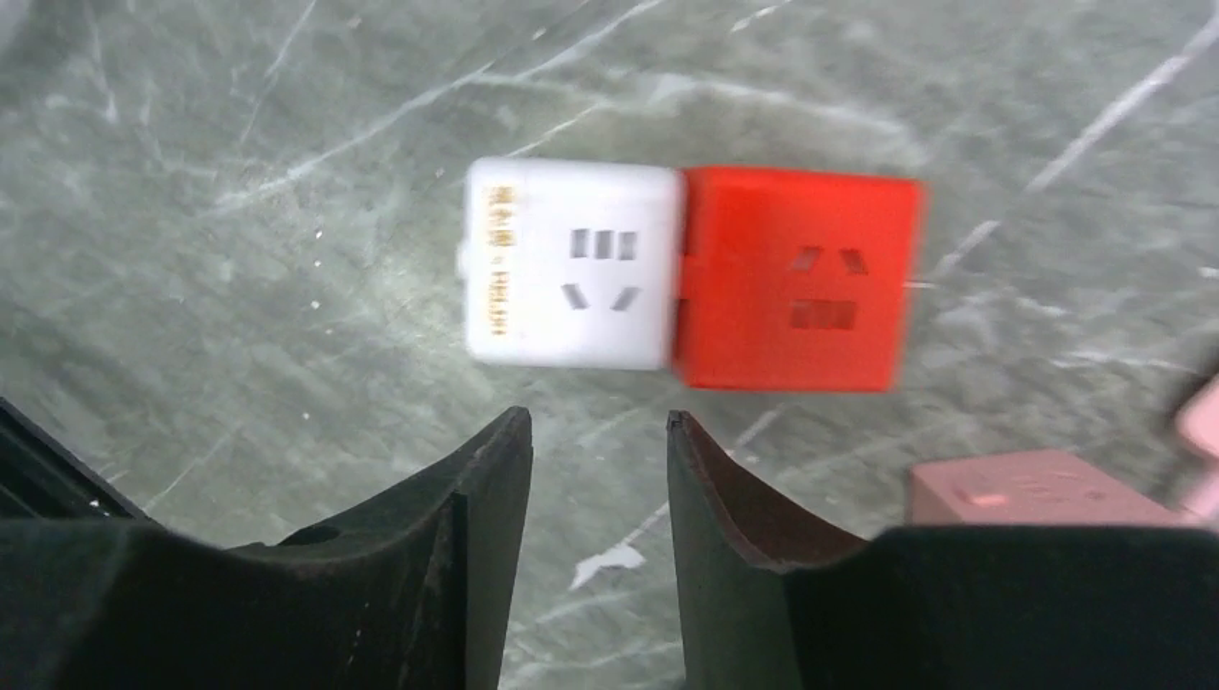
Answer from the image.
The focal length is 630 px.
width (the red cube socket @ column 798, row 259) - 6 centimeters
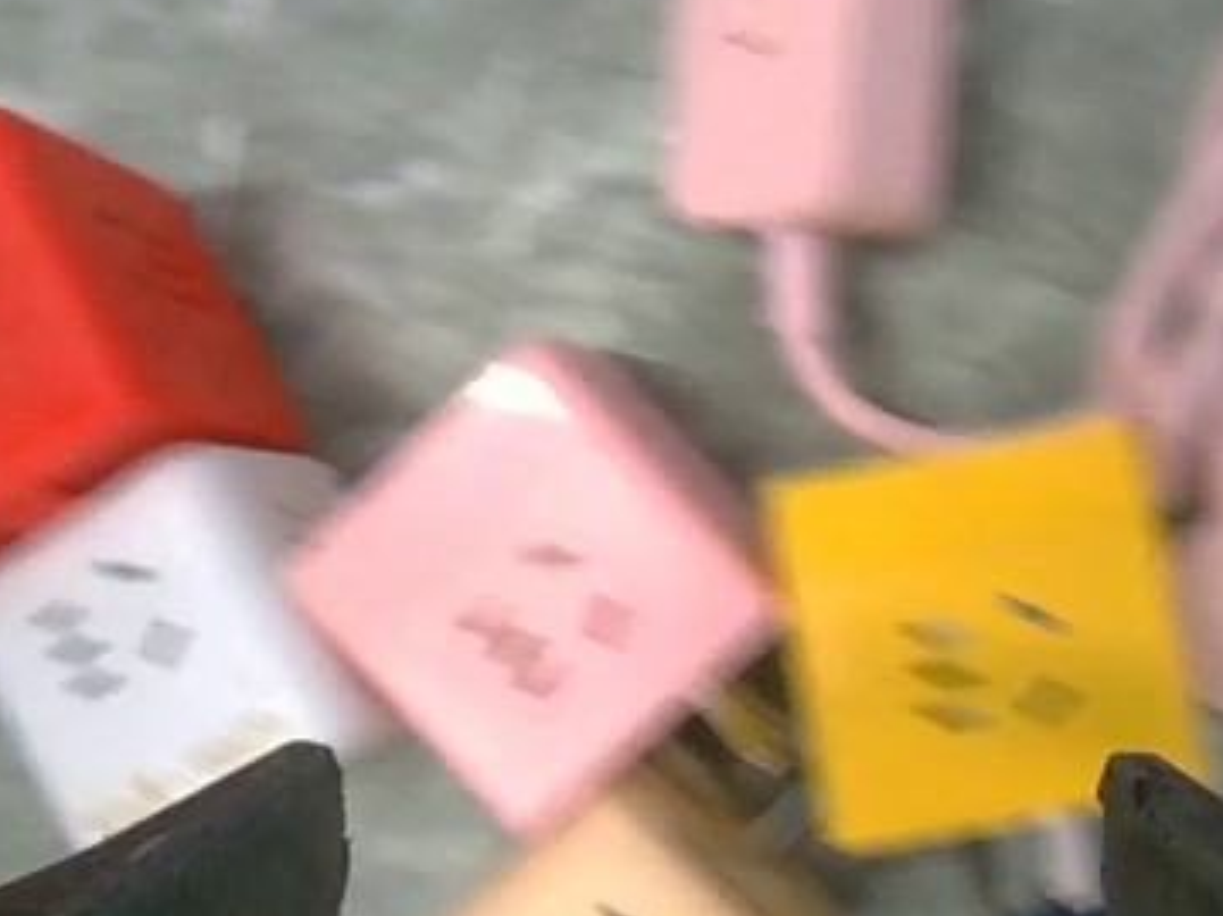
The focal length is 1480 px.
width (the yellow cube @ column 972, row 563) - 6 centimeters
